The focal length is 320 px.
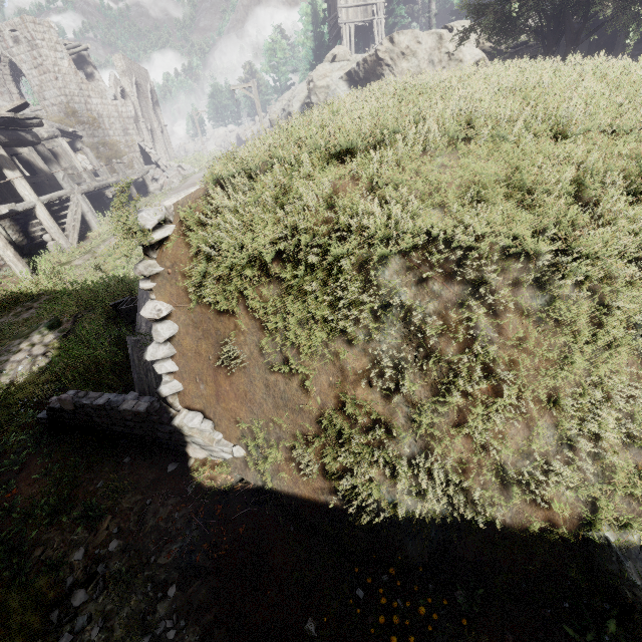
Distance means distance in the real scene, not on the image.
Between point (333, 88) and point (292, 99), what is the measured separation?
672cm

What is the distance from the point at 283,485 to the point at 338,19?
1249 inches

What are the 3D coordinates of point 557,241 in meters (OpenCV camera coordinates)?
(1.87, -0.63, 2.54)

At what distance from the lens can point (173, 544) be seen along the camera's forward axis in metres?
3.55

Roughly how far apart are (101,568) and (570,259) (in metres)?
5.34

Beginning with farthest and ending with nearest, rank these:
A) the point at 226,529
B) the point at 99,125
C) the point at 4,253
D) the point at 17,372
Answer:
the point at 99,125 > the point at 4,253 > the point at 17,372 > the point at 226,529

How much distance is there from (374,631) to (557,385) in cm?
251

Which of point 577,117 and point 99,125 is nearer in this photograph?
point 577,117

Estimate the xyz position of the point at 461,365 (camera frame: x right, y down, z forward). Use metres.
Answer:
(1.16, 0.37, 2.65)

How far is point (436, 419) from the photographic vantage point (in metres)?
2.83

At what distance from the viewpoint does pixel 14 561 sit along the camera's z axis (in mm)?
3596

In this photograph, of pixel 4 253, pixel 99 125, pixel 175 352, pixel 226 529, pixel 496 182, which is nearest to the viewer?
pixel 496 182

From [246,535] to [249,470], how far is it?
2.19 ft

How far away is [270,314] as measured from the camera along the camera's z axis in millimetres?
3354

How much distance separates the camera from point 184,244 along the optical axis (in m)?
3.51

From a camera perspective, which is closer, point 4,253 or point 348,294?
point 348,294

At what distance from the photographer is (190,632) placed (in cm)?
292

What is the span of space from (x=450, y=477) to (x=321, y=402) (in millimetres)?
1332

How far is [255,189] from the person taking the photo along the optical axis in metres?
3.34

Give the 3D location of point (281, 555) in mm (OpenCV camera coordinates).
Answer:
(-404, 2387, 3271)

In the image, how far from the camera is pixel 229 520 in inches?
144

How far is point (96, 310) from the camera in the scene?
8.03 m
